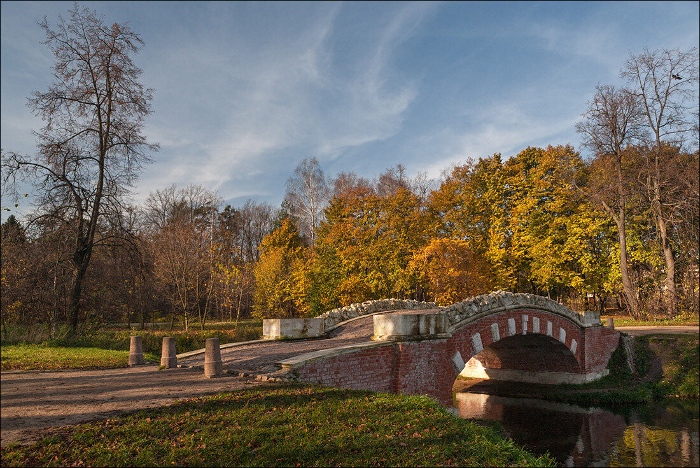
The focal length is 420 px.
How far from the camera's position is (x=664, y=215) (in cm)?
2067

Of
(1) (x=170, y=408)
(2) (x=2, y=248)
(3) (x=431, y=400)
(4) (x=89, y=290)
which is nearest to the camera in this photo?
(1) (x=170, y=408)

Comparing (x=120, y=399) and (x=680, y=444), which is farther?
(x=680, y=444)

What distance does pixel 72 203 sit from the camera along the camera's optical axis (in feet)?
53.3

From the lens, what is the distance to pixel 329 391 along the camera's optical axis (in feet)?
22.7

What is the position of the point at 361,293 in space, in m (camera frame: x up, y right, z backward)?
(-3.11, 0.58, -22.27)

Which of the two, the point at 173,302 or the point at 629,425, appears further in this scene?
the point at 173,302

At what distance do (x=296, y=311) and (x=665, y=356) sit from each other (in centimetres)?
1749

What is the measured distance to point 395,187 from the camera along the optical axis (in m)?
33.3

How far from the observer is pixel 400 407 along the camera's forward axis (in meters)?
6.59

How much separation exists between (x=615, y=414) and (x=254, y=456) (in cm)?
1309

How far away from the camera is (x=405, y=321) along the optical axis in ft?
30.6

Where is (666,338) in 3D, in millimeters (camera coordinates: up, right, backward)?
(-3985, 12089, -16203)

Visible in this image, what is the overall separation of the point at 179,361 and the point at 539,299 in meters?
11.1

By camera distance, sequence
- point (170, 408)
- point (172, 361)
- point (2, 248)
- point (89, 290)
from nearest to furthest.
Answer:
point (170, 408), point (172, 361), point (2, 248), point (89, 290)

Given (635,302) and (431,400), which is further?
(635,302)

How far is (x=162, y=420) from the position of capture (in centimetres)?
530

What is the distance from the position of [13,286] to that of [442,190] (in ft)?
69.8

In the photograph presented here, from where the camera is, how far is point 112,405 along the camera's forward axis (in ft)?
19.9

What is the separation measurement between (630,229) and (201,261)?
23.5 m

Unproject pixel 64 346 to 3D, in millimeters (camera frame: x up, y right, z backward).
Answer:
(-3544, -8980, -13352)

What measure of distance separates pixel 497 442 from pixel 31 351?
1232 centimetres

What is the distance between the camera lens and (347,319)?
14156 millimetres
